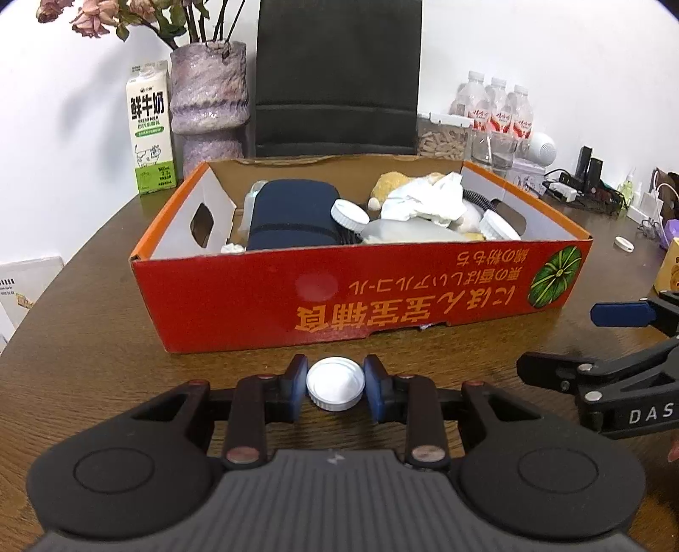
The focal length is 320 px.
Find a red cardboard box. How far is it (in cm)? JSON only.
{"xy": [297, 293], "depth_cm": 16.7}
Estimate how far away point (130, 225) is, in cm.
35.6
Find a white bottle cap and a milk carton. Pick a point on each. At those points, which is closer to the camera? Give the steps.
White bottle cap: pixel (335, 388), depth ≈ 14.2 cm
Milk carton: pixel (150, 128), depth ≈ 41.1 cm
Comparison: 14.2 < 41.1
Closer to the camera: white bottle cap
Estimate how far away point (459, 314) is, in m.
0.205
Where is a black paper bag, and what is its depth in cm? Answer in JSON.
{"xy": [337, 76], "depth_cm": 40.7}
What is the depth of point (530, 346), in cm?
19.7
